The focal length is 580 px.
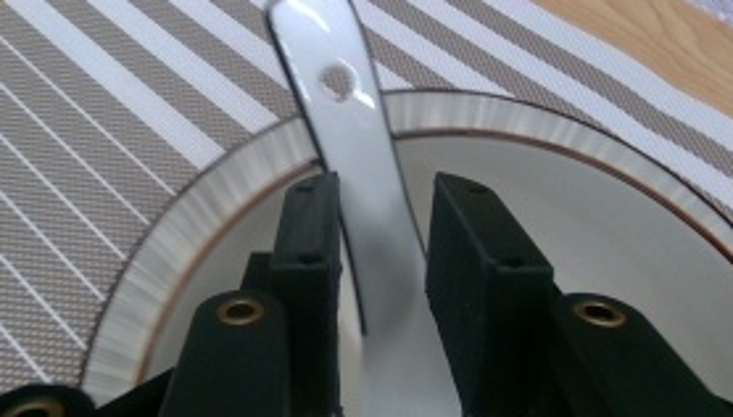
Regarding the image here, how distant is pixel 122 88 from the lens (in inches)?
7.99

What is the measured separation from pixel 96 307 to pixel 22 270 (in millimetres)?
27

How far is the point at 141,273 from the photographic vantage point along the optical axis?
12.6 centimetres

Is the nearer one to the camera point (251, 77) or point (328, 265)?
point (328, 265)

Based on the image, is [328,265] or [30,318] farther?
[30,318]

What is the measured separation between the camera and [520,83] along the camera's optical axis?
22.2cm

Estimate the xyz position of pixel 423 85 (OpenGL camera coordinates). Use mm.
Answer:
(21, 46, -217)

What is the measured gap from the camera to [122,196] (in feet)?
0.60

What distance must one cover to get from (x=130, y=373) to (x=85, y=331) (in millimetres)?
60

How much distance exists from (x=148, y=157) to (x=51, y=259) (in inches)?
1.79

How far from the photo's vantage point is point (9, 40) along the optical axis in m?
0.21

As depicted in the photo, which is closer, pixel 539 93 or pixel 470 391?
pixel 470 391

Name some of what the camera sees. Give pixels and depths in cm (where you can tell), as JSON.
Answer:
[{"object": "bowl", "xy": [206, 228], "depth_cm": 13.4}, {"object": "white spoon", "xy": [338, 80]}]

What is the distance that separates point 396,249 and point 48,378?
11.6 cm

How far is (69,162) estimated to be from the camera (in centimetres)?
18.7

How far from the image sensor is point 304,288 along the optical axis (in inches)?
2.97

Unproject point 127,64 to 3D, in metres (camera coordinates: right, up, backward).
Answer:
(-0.090, 0.054, -0.208)

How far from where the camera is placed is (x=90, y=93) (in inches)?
7.89
